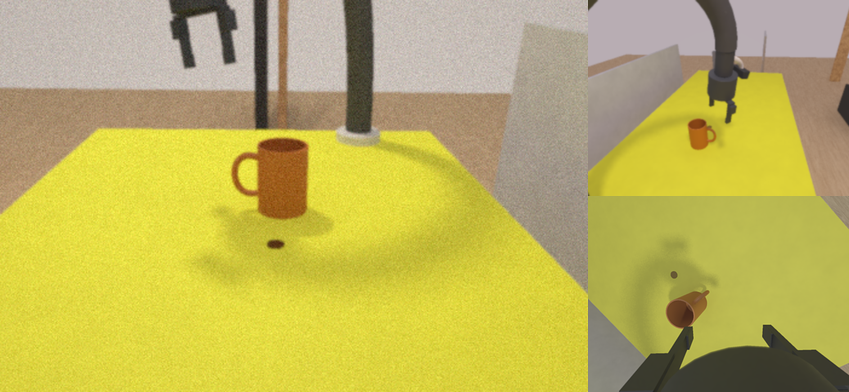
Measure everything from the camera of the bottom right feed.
The distance from the mug at (684, 311) to the spot at pixel (829, 272) is 39 cm.
When the spot at pixel (649, 324) and the spot at pixel (654, 231) are compared by camera distance, the farther is the spot at pixel (649, 324).
Looking through the camera, the mug at (684, 311) is about 31 cm away.
The spot at pixel (830, 238) has a depth from the camera of 24 cm.
The image puts the coin at (673, 274) at a depth of 32 cm.
